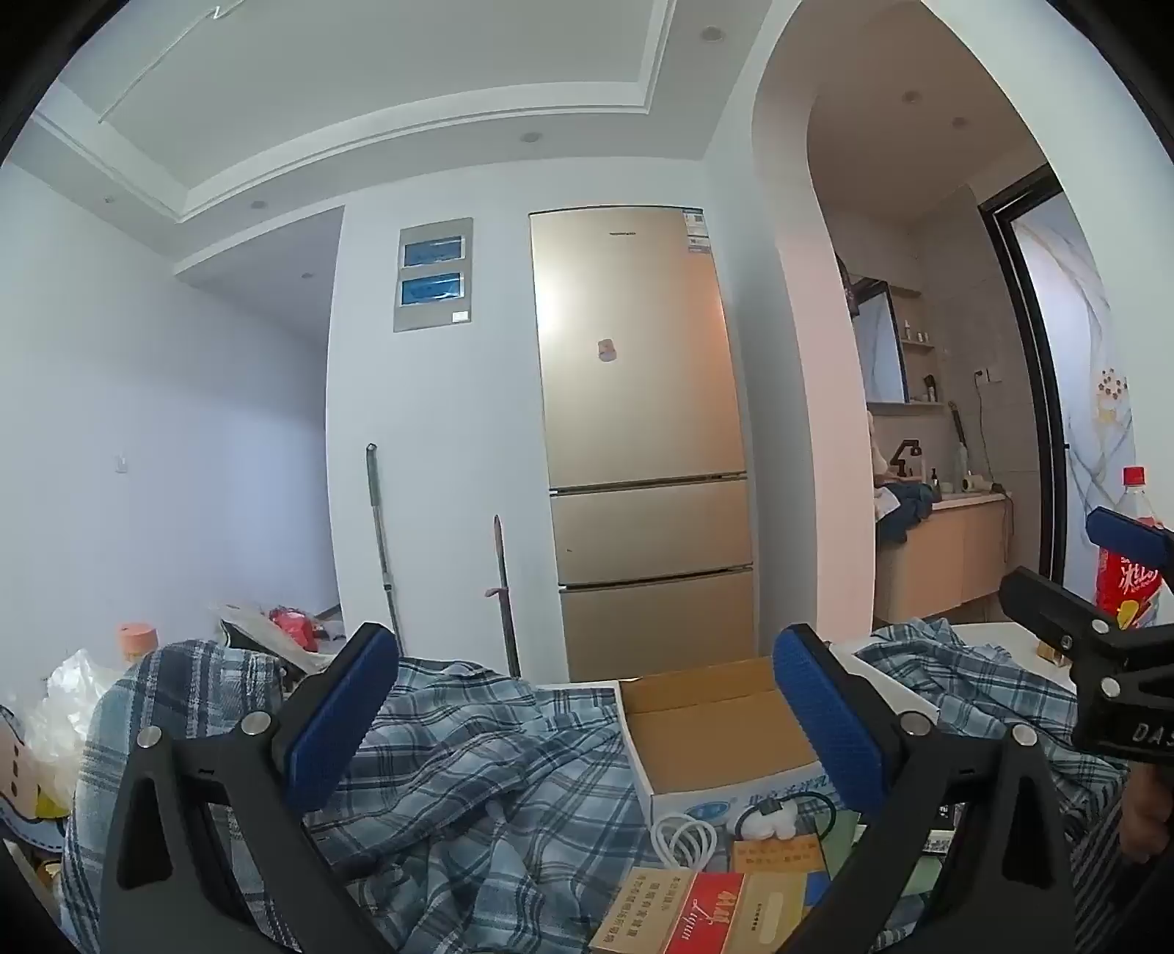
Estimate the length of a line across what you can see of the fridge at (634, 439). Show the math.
Actual size ~ 51.2 cm
Edges: (547, 448), (740, 430)
Size in pixels = sqrt((740 - 547)**2 + (448 - 430)**2) = 194 px
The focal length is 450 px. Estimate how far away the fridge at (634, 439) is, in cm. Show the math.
Distance from the camera = focal length * actual size / size in pixels = 450 * 51.2 / 194 = 118.8 cm
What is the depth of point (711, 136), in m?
1.471
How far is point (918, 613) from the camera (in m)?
1.247
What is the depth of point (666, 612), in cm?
113.3
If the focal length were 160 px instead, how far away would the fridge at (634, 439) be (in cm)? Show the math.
Distance from the camera = focal length * actual size / size in pixels = 160 * 51.2 / 194 = 42.2 cm
